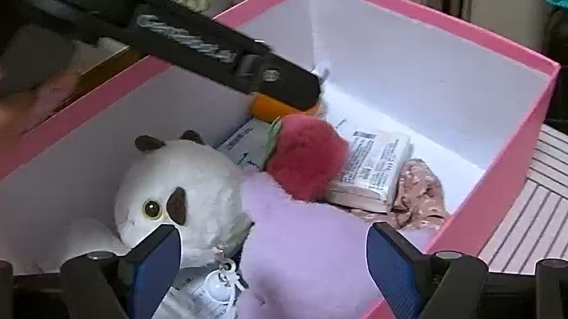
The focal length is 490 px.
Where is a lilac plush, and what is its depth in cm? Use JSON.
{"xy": [302, 266], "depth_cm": 22.9}
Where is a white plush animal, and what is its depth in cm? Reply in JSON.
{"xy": [182, 184], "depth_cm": 25.4}
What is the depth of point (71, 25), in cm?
12.8
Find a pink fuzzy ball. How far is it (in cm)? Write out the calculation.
Pixel: (309, 154)
Endpoints: (275, 147), (340, 170)
Span in pixels = sqrt((340 - 275)^2 + (170 - 147)^2) = 69 px
Actual span ≈ 3.9 cm
Depth = focal length * actual span / span in pixels = 490 * 3.9 / 69 = 27.7 cm
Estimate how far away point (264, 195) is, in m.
0.25
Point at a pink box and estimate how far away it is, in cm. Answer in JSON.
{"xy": [414, 69], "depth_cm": 33.1}
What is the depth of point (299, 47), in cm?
39.4
